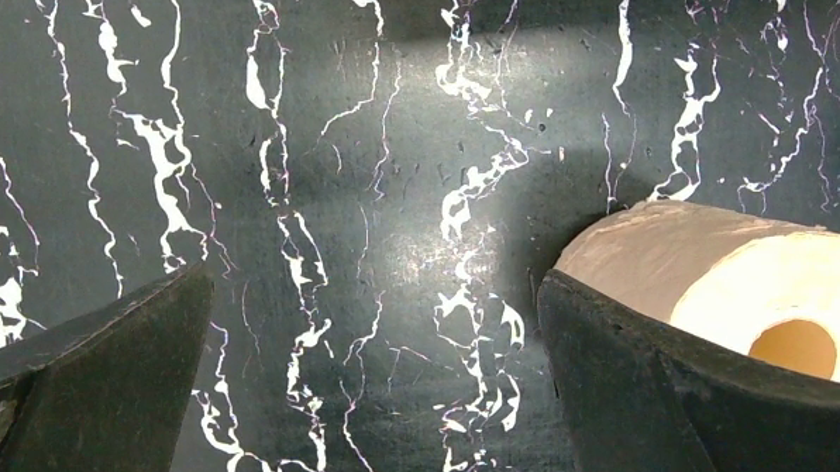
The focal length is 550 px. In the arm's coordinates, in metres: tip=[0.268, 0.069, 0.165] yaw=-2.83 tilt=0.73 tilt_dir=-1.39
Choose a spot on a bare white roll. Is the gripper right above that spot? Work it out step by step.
Bare white roll: at (747, 282)
Going straight down, the gripper lands at: (344, 206)
Offset right in the image: about 0.148 m
Offset up in the image: about -0.016 m
Image right, in the arm's axes = (cos(yaw), sin(yaw)) = (cos(-2.83), sin(-2.83)) = (-0.952, -0.307)
Image up, in the arm's axes = (-sin(yaw), cos(yaw)) = (0.307, -0.952)
Move = offset right * image right + offset up * image up = 0.148 * (-0.952, -0.307) + (-0.016) * (0.307, -0.952) = (-0.146, -0.030) m
Target = tip + move = (0.268, 0.069) + (-0.146, -0.030) = (0.122, 0.039) m
Length of the move = sqrt((-0.146)^2 + (-0.030)^2) = 0.149 m
Lined up (within 0.02 m)? 0.149 >= 0.02, so no
